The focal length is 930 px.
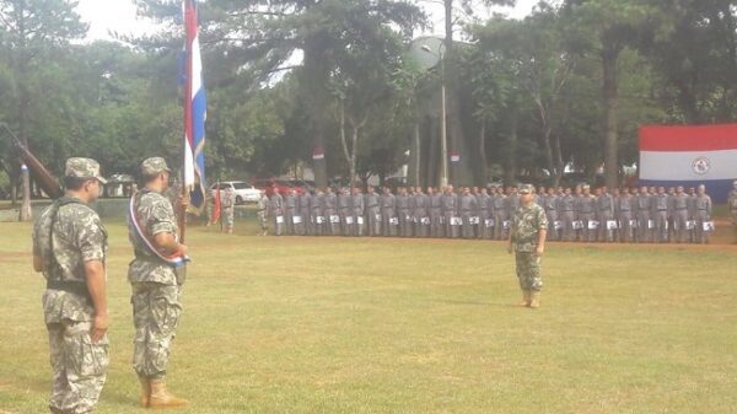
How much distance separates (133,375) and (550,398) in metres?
3.64

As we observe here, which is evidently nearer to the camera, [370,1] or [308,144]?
[370,1]

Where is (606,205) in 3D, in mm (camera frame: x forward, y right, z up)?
(24281, 6206, 32)

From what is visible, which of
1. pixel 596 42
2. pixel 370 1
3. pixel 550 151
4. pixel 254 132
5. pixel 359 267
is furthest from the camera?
pixel 254 132

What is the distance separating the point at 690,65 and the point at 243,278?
76.8ft

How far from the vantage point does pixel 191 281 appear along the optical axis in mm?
16234

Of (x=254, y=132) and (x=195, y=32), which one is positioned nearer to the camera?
(x=195, y=32)

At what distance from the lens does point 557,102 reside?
4209 cm

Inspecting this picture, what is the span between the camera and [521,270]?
12742 mm

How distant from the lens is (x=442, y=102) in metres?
33.6

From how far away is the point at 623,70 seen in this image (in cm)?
4178

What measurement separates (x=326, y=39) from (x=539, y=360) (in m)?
27.4

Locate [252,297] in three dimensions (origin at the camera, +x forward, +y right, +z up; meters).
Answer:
(13.77, -1.72, -1.35)

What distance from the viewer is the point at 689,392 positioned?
725 cm

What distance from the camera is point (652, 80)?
4088cm

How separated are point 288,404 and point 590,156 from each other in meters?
44.6

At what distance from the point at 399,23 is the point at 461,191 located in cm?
968

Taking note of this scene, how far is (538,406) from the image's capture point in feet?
22.4

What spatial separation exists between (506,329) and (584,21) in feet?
57.0

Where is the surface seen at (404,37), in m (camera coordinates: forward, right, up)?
(35.16, 1.37, 6.41)

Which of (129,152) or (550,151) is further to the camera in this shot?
(129,152)

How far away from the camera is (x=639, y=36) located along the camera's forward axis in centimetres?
2978

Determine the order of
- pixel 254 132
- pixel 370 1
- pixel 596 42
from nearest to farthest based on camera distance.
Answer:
1. pixel 596 42
2. pixel 370 1
3. pixel 254 132
